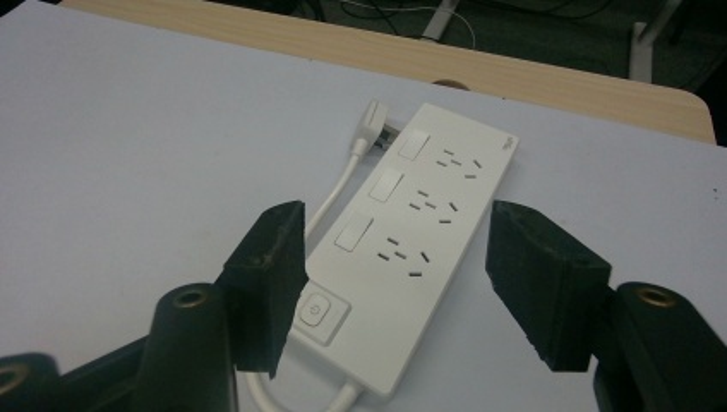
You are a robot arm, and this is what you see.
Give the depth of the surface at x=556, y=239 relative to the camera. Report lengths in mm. About 78 millimetres
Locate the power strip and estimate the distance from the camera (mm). x=429, y=213, 256 millimetres
